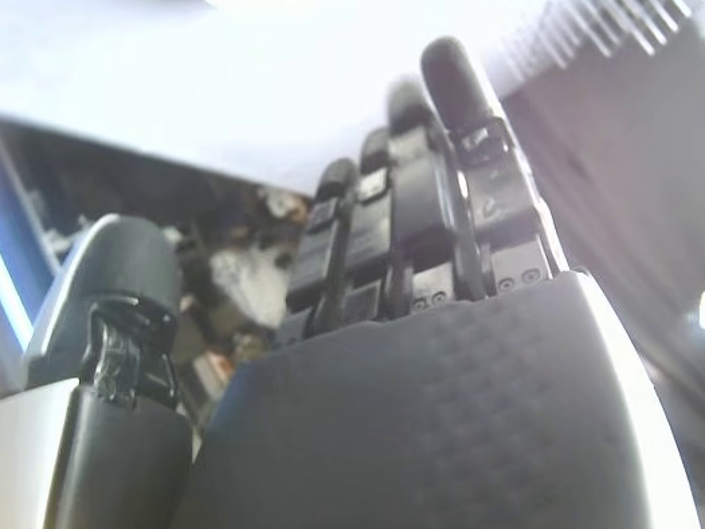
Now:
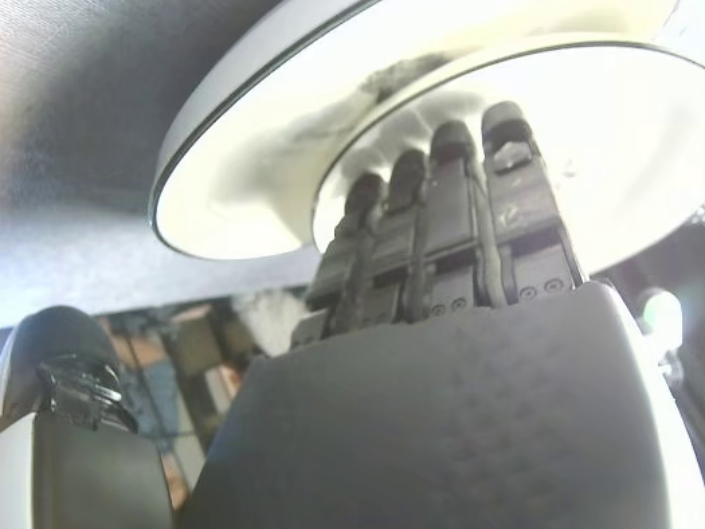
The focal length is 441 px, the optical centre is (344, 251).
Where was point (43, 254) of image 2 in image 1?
out of view
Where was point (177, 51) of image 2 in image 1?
out of view
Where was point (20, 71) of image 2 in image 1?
out of view
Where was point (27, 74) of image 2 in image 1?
out of view
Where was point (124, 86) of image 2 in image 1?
out of view
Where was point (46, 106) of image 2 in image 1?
out of view
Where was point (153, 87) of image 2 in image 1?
out of view
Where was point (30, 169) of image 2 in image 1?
out of view
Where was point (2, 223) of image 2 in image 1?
out of view
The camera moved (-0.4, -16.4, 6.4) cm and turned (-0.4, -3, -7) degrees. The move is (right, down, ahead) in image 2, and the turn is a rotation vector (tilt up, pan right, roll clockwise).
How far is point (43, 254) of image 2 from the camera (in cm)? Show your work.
Same point in image 1: out of view, so can't triangulate
Estimated depth ≈ 18.8 cm
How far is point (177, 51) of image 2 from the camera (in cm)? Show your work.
Same point in image 1: out of view, so can't triangulate
Estimated depth ≈ 11.3 cm
